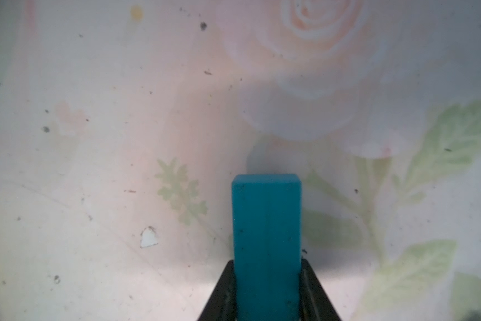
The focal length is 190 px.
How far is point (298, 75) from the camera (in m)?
0.092
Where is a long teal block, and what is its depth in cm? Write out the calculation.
Position in the image: (266, 196)
Edge pixels: (234, 247), (300, 247)
Span in the image = 300 − 234 = 66 px
Real span ≈ 2.8 cm
Distance = focal length × real span / span in the image = 190 × 2.8 / 66 = 8.1 cm
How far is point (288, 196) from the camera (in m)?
0.076
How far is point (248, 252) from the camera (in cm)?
7.9
